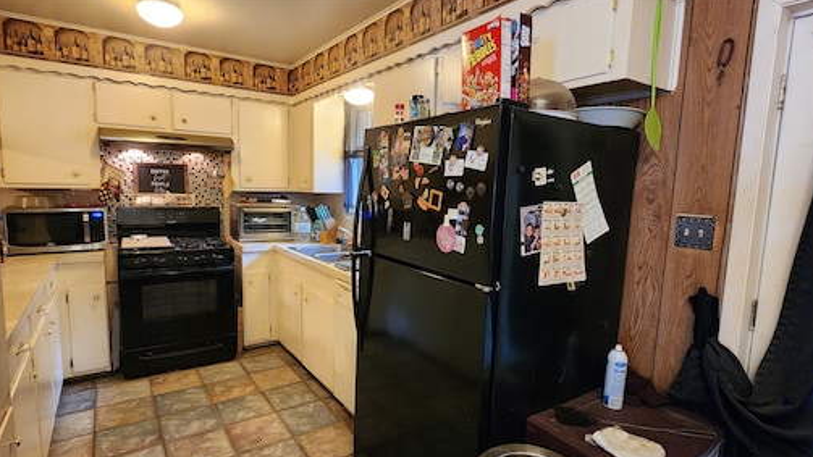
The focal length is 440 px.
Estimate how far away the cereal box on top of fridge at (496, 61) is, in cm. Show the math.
Edge pixels: (497, 17), (497, 102)
Actual size ≈ 26.7 cm
Size in pixels = 102 - 17 = 85 px
Depth = focal length × actual size / size in pixels = 440 × 26.7 / 85 = 138.2 cm
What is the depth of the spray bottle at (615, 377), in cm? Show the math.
Edge pixels: (618, 343), (611, 409)
Actual size ≈ 22.4 cm
Size in pixels = √((618 - 611)² + (409 - 343)²) = 66 px
Depth = focal length × actual size / size in pixels = 440 × 22.4 / 66 = 149.3 cm
